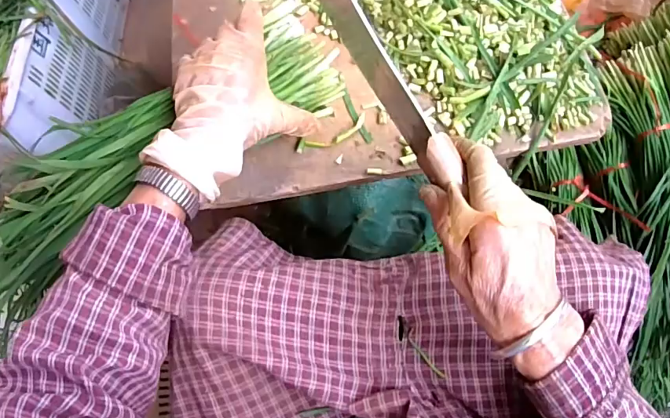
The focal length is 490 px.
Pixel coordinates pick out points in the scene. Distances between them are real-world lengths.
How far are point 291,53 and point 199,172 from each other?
5.07 inches

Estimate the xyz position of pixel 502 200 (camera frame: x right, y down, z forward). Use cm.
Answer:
(10.1, -0.4, 27.9)

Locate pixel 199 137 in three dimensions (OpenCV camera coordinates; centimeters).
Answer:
(-9.2, -4.9, 32.0)

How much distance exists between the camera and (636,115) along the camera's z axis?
0.60 m

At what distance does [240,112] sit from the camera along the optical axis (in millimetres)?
337

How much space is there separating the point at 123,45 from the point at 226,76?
870 millimetres

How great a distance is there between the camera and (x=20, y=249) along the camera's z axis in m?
0.39

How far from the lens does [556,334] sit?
0.27 meters

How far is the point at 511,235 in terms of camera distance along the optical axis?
0.895ft

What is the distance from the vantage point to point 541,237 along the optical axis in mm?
279

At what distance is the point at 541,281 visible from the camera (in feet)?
0.90

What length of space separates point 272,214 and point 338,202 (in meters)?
0.29

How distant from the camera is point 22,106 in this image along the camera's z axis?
0.66m

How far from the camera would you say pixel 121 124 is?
1.278ft

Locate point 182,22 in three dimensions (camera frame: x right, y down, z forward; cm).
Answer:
(-16.9, -21.2, 50.1)
